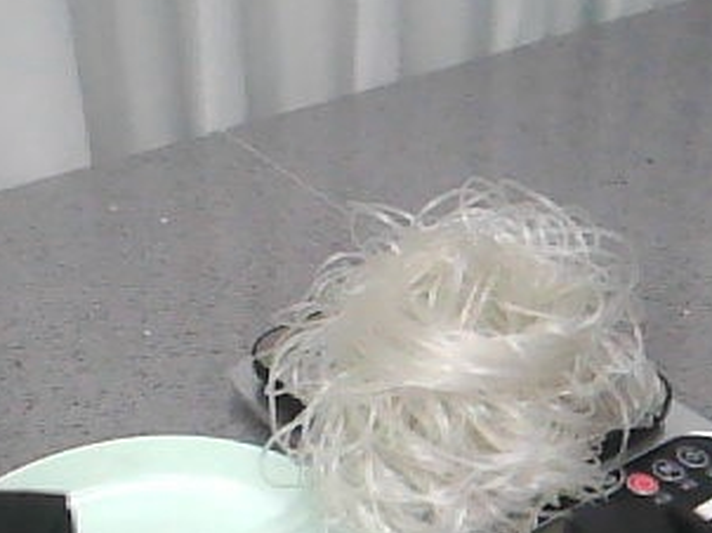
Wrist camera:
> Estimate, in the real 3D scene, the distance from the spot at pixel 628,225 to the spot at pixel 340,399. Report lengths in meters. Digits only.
0.323
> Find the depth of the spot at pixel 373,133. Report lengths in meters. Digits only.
0.797
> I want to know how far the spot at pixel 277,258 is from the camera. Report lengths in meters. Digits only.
0.646
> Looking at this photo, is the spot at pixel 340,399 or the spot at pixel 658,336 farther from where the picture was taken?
spot at pixel 658,336
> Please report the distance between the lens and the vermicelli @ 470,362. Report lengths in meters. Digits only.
0.401
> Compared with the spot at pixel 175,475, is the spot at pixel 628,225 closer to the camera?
No
